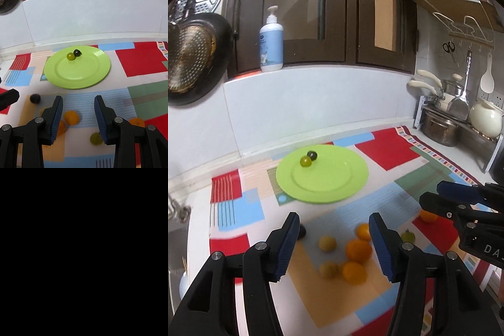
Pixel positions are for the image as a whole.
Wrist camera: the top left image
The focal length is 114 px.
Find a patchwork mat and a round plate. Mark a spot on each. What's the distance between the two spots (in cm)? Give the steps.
Patchwork mat: at (147, 59), depth ≈ 37.3 cm
Round plate: at (76, 68), depth ≈ 37.8 cm
Difference across the image ≈ 26.8 cm
Depth difference = 37.8 − 37.3 = 0.5 cm
Total distance = √(difference across the image² + depth difference²) = √(26.8² + 0.5²) = 26.8 cm
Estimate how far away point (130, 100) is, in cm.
26.2
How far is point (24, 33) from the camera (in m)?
0.437
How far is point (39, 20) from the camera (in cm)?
40.2
